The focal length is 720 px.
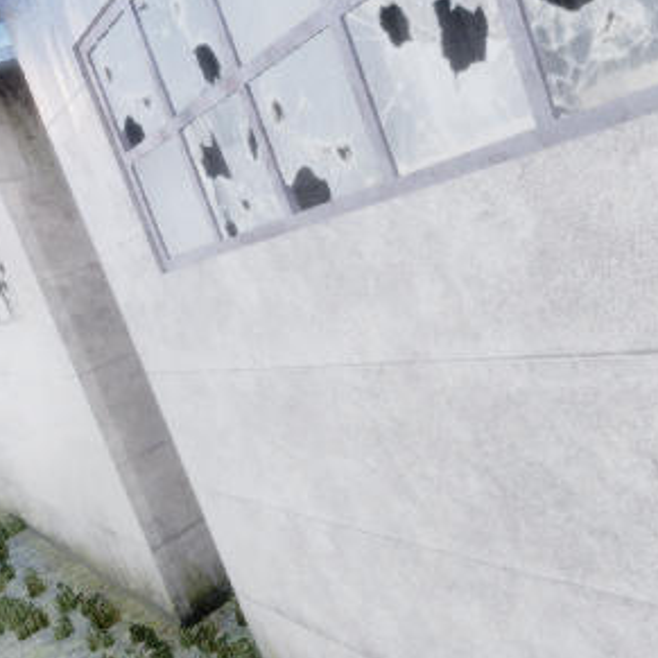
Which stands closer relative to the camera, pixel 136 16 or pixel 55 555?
pixel 136 16

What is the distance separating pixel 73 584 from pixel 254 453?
936 centimetres

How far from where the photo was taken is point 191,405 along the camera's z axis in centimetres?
736

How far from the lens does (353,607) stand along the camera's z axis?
20.4 feet

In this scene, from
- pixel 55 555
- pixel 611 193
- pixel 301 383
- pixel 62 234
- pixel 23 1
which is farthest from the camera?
pixel 55 555

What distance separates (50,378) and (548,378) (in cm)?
950

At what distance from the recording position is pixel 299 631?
7.38 metres

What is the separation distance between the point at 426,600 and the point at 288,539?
1827mm

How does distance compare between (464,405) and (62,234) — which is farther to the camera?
(62,234)

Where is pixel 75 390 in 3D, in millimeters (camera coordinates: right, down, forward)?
(-3459, 802, 10552)

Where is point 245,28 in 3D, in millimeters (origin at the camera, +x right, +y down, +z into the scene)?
(-974, -3632, 8584)

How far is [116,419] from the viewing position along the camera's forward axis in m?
10.5

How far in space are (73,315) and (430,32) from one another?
6496 mm

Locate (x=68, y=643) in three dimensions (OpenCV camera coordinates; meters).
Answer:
(-3.92, 4.78, 11.98)

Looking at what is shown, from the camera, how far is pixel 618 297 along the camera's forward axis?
2.99m

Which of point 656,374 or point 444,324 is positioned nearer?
point 656,374

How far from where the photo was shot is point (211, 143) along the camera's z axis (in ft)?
27.5

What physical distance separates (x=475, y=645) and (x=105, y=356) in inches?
277

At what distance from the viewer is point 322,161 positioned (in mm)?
9198

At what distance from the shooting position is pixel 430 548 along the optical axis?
4.93 meters

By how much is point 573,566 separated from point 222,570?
817 cm

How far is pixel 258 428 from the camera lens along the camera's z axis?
6.34m

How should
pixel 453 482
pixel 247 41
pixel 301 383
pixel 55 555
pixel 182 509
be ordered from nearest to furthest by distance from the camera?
pixel 453 482 → pixel 301 383 → pixel 247 41 → pixel 182 509 → pixel 55 555
